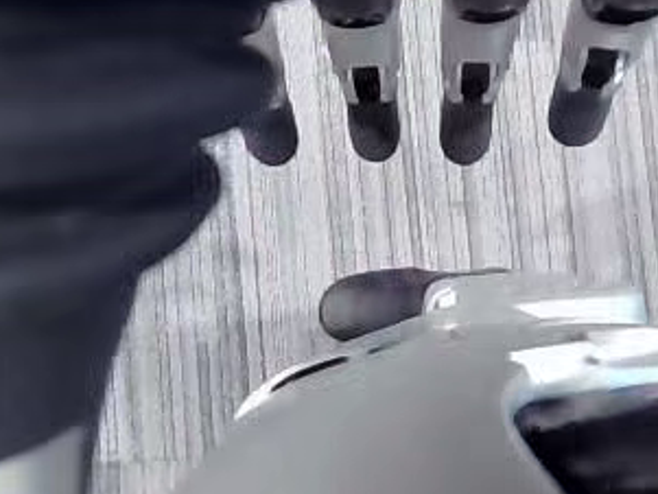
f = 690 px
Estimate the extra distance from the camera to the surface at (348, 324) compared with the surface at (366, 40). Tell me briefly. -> 41.4 centimetres behind.
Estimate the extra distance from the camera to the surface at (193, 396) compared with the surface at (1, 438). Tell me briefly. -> 50.8 centimetres behind.
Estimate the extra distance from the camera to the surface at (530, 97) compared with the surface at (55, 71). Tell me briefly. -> 52.8 centimetres behind.
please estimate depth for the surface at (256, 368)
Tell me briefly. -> Somewhere near 58.7 centimetres.
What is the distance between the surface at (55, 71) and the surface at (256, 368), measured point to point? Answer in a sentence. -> It's about 54.5 centimetres.
